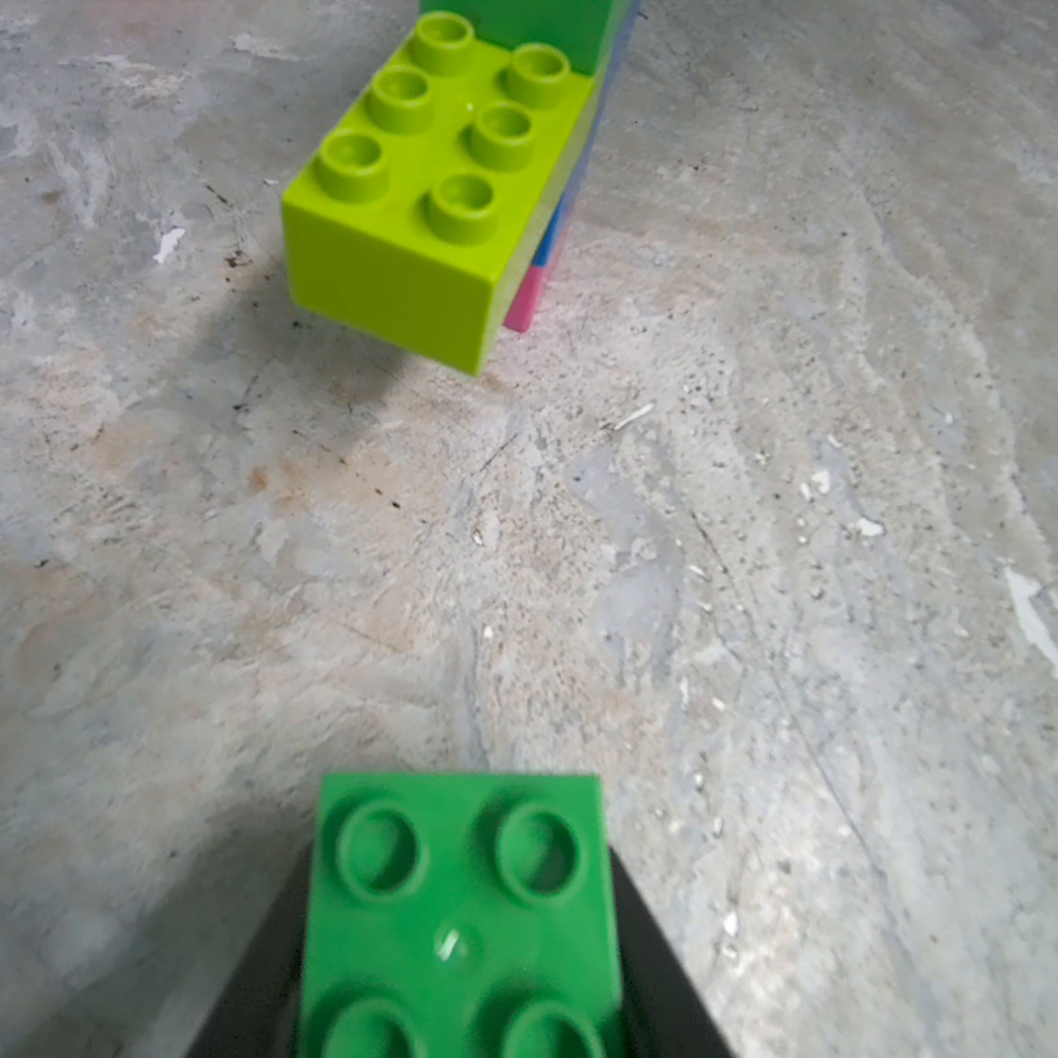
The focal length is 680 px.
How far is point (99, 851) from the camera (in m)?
0.103
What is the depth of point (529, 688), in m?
0.121
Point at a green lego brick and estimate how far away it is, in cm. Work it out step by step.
Position in the image: (458, 963)
Opposite edges: (307, 922), (615, 922)
Size in pixels = 615 - 307 = 308 px
True size: about 3.1 cm
Depth = focal length * true size / size in pixels = 680 * 3.1 / 308 = 6.8 cm
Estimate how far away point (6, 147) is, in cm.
17.3
